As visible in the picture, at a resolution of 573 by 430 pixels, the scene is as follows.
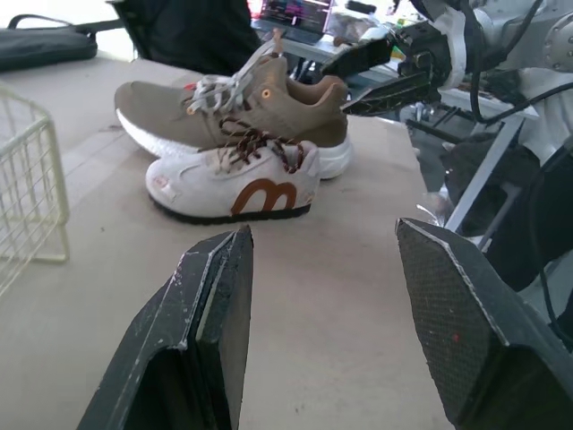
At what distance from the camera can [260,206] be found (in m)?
0.329

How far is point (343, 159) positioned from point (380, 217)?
0.280 ft

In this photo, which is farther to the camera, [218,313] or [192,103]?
[192,103]

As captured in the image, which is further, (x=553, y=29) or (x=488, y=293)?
(x=553, y=29)

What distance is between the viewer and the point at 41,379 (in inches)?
7.45

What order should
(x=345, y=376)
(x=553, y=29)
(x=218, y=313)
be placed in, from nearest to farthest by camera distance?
1. (x=218, y=313)
2. (x=345, y=376)
3. (x=553, y=29)

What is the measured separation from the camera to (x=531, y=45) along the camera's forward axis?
0.326 meters

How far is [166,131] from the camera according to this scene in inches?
14.75

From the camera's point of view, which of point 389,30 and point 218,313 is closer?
point 218,313

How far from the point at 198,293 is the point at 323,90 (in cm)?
34.6

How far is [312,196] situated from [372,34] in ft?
0.608

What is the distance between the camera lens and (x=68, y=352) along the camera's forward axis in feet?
0.669

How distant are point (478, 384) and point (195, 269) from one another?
0.057 metres

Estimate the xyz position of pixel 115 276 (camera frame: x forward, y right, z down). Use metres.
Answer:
(0.254, -0.126, 0.045)

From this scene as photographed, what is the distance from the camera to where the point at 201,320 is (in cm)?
6.1

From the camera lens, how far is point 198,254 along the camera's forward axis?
7.6 cm

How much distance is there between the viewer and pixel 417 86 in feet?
1.058

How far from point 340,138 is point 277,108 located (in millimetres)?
80

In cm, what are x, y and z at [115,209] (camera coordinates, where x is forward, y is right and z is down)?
(31.5, -15.5, -0.5)

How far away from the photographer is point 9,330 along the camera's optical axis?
208 millimetres

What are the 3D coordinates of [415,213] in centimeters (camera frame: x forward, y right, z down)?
(40.0, 14.3, -0.1)

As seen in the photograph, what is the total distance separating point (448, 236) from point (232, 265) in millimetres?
46

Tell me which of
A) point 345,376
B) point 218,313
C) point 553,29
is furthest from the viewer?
point 553,29
